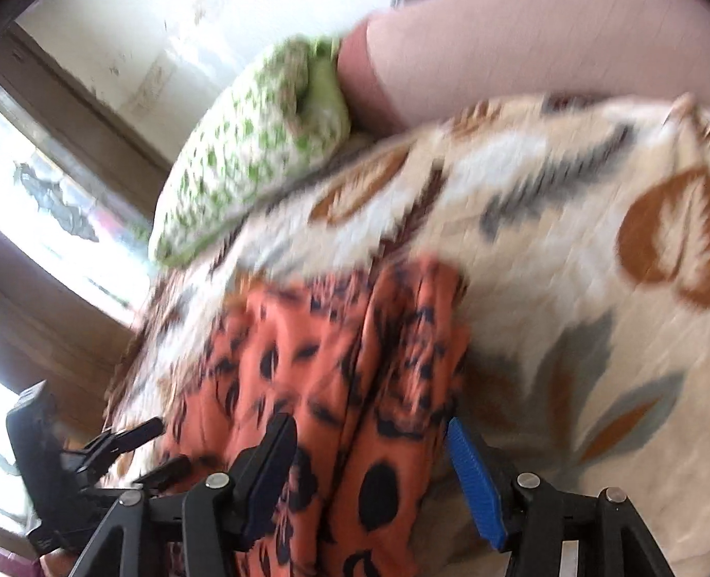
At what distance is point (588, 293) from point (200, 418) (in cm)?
28.7

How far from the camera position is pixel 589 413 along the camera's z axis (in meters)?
0.122

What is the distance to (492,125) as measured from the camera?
325 millimetres

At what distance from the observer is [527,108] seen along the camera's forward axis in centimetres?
31.1

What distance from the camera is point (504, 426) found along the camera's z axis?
0.146 metres

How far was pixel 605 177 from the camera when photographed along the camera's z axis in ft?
0.633

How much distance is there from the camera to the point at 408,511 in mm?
106

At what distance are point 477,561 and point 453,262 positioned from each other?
8.06 inches

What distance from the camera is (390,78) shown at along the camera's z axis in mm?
415

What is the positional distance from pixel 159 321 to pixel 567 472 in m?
0.709

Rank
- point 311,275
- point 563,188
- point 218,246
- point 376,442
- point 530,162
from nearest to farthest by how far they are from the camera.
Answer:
point 376,442
point 563,188
point 530,162
point 311,275
point 218,246

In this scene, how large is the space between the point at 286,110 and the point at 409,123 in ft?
0.629

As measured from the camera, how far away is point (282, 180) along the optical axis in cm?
47.7

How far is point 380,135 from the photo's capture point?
0.498 m

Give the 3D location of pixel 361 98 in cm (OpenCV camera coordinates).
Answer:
(0.7, -32.4, 46.7)

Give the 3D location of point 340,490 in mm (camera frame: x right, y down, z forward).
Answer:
(-7, 85, 115)

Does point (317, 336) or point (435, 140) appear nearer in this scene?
point (317, 336)

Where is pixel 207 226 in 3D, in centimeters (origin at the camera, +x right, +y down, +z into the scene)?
(-27.8, -12.5, 54.7)

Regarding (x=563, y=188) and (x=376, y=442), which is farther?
(x=563, y=188)

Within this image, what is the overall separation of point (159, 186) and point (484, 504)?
1309mm

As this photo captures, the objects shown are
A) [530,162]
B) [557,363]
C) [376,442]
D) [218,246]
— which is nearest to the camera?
[376,442]

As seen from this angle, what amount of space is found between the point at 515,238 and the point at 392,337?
0.448 ft

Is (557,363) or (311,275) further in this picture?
(311,275)
